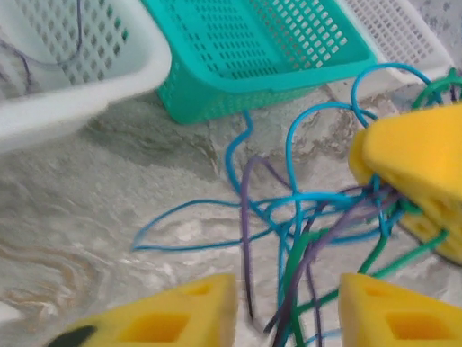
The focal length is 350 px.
Input: Is the white basket at (122, 61) left or right of the gripper, and by how much? In centimetres, please.
Output: 11.5 cm to the left.
Input: Is the teal basket at (256, 31) left or right of the gripper, and by how much? In centimetres, please.
Output: 4.2 cm to the left.
Input: Teleop check — nudging the hand 10 cm forward, would it still be short of the white basket at (122, 61)?
Output: Yes.
